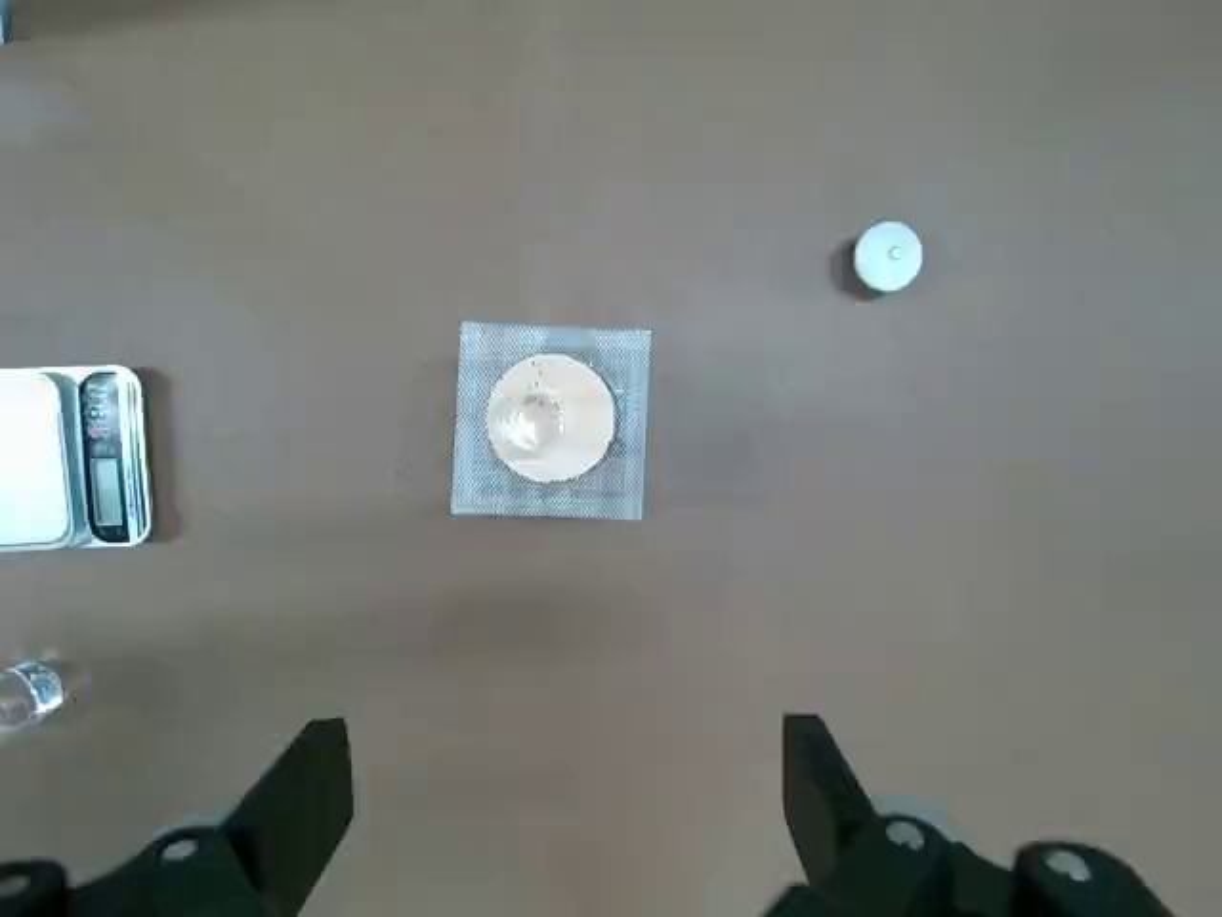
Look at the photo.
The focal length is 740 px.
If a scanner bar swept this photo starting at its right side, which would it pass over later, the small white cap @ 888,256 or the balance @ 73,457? The balance.
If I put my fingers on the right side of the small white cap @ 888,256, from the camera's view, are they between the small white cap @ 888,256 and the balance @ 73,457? No.
